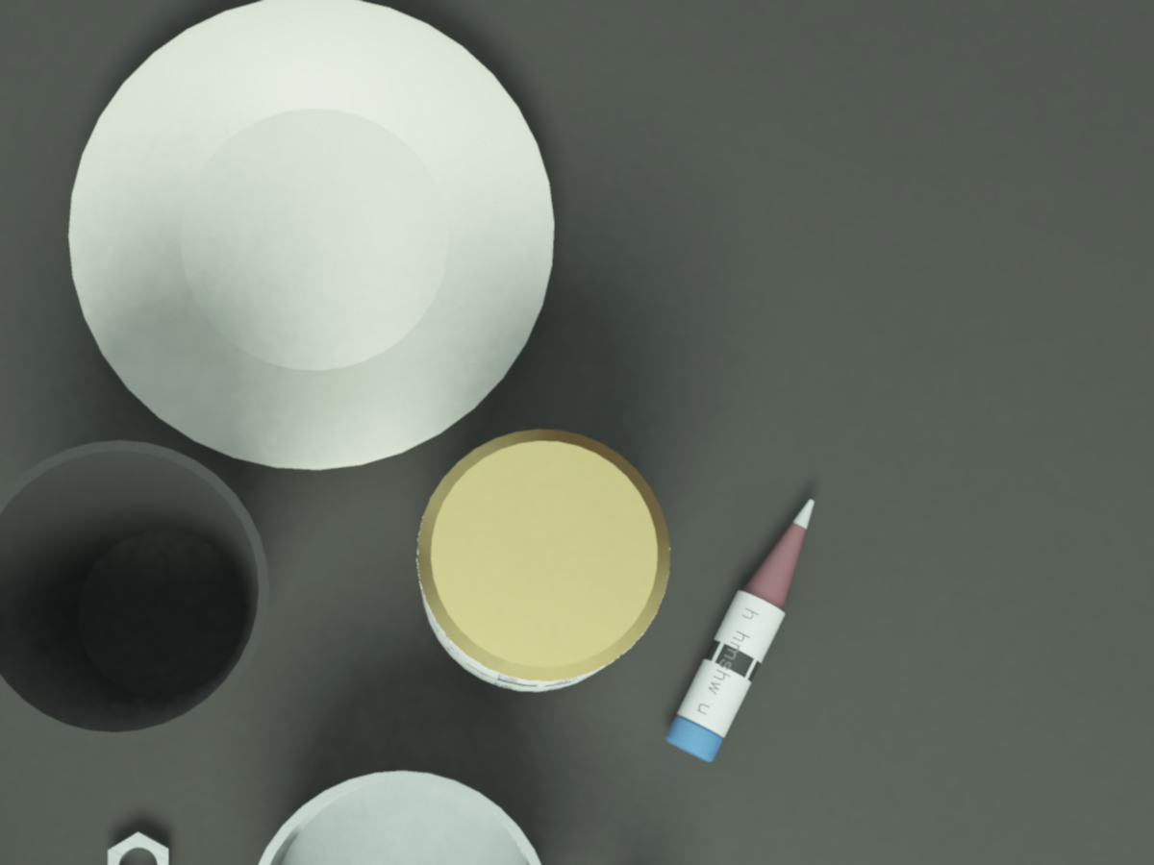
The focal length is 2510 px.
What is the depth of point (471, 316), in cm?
84.0
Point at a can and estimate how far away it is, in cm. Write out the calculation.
Position in the image: (541, 559)
Edges: (427, 614), (656, 500)
Size in pixels = √((656 − 427)² + (614 − 500)²) = 256 px
True size ≈ 7.5 cm
Distance = focal length × true size / size in pixels = 2510 × 7.5 / 256 = 73.5 cm
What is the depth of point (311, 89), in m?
0.851
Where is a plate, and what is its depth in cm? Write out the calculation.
Position in the image: (311, 233)
Edges: (69, 234), (552, 234)
Size in pixels = 552 − 69 = 483 px
True size ≈ 15.9 cm
Distance = focal length × true size / size in pixels = 2510 × 15.9 / 483 = 82.6 cm
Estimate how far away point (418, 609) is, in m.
0.837
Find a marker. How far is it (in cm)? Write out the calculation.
Position in the image: (738, 649)
Edges: (687, 752), (811, 500)
Size in pixels = √((811 − 687)² + (752 − 500)²) = 281 px
True size ≈ 9.4 cm
Distance = focal length × true size / size in pixels = 2510 × 9.4 / 281 = 84.0 cm
